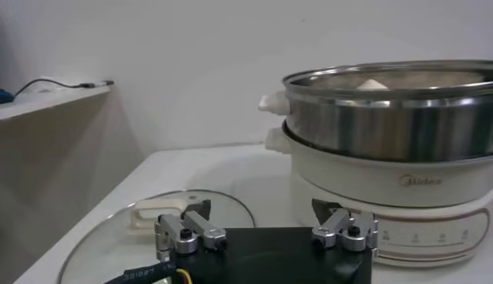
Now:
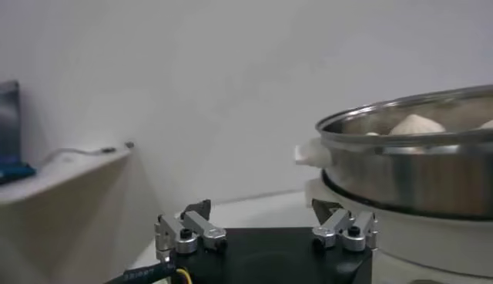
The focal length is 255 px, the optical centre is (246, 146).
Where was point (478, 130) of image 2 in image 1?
[410, 89]
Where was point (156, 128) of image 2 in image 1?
[138, 68]
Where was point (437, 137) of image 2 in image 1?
[376, 93]
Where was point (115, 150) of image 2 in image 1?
[95, 86]
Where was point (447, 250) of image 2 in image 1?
[369, 187]
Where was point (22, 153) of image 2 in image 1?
out of view
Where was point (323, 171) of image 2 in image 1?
[285, 121]
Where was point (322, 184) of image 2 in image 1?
[285, 131]
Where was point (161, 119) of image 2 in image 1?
[143, 58]
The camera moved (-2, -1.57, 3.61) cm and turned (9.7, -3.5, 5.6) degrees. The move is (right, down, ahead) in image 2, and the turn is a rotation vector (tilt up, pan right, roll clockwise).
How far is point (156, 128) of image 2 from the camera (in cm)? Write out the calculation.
In image 1: (138, 68)
Lens distortion: small
Corrected for the turn = (138, 68) rotated by (-9.7, 3.5, -5.6) degrees = (154, 124)
Parallax in y = 124 - 128 = -4 px, too small to triangulate
Depth: about 72.6 cm
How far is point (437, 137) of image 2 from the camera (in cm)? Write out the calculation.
In image 1: (376, 93)
Lens distortion: small
Corrected for the turn = (376, 93) rotated by (-9.7, 3.5, -5.6) degrees = (389, 123)
Parallax in x = 389 - 437 = -48 px
Pixels from centre = 389 - 246 = 143 px
Depth = (focal length * move right - pixels from centre * move ahead) / parallax = (255 * (-2) - 143 * 3.61) / (-48) = (-510 - 516.23) / (-48) = -1026.23 / (-48) = 21.4 cm
